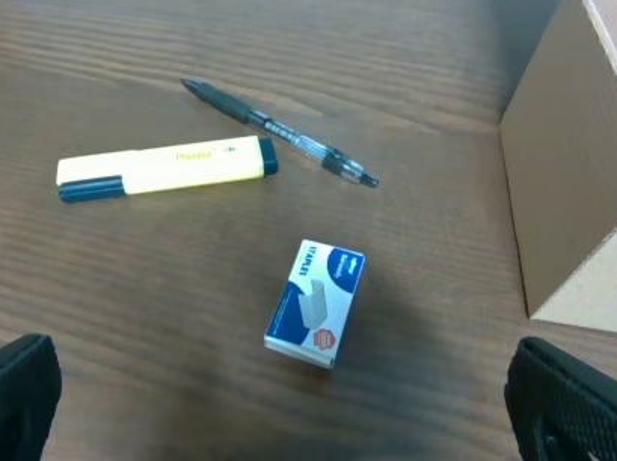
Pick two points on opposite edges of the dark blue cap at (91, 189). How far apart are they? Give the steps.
Physical size ≈ 3.3 cm
Endpoints: (59, 194), (123, 185)
Apparent size = √((123 − 59)² + (194 − 185)²) = 65 px
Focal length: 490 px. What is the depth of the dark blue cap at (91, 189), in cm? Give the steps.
Depth = focal length × physical size ÷ apparent size = 490 × 3.3 ÷ 65 = 24.9 cm
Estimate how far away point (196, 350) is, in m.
0.215
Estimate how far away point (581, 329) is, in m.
0.224
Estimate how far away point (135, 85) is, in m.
0.325
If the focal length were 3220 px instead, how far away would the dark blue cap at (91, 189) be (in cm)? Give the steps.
Depth = focal length × physical size ÷ apparent size = 3220 × 3.3 ÷ 65 = 163.5 cm
